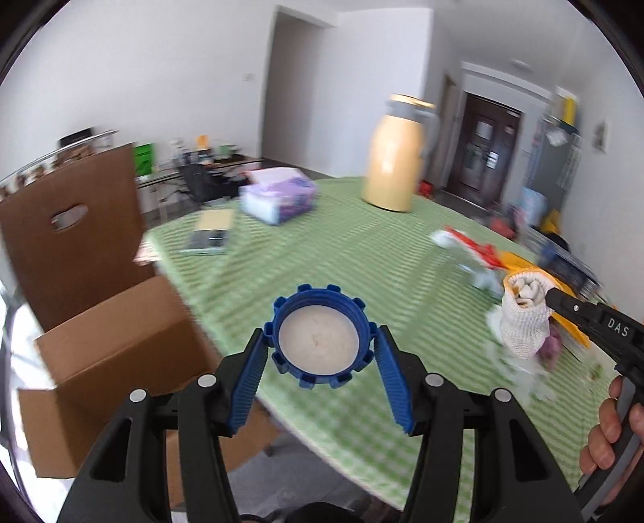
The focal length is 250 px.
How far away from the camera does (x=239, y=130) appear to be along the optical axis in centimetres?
228.7

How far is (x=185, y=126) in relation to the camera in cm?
180.3

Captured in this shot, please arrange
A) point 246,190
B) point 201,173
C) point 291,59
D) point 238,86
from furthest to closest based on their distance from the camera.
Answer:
point 291,59 → point 238,86 → point 201,173 → point 246,190

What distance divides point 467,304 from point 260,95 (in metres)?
2.90

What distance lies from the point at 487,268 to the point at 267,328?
1.275 ft

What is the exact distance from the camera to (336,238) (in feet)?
1.47

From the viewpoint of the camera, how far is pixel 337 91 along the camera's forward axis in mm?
2705

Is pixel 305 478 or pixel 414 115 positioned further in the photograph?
pixel 305 478

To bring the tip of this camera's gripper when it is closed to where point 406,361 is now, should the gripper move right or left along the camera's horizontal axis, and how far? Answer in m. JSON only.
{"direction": "right", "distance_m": 0.034}

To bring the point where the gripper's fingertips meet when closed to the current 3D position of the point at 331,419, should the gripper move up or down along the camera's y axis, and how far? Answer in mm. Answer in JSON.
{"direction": "down", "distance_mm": 94}

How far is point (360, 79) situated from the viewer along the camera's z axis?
242.6cm

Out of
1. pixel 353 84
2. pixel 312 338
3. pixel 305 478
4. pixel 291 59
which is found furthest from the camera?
pixel 291 59

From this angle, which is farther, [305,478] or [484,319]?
[305,478]

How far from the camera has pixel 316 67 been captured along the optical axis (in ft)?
8.77

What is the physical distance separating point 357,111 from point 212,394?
3.38 meters

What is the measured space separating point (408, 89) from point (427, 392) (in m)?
3.12

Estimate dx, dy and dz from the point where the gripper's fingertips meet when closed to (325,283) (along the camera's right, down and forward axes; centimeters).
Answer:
(0.9, -1.7, 20.8)

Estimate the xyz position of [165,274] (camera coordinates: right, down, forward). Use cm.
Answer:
(-24.7, 0.5, 34.2)

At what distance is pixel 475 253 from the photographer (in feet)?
1.04

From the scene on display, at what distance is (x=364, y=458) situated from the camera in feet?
0.52

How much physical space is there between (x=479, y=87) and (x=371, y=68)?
255.0cm

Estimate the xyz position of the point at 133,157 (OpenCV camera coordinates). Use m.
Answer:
(-0.416, -0.253, 0.391)

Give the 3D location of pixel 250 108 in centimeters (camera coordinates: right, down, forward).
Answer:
(-75.8, -179.7, 222.7)

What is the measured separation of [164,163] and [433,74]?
3.19 metres

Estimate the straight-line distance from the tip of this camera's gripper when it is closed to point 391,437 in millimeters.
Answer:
134

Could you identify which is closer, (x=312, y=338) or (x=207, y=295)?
(x=312, y=338)

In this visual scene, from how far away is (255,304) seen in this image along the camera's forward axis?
0.955 ft
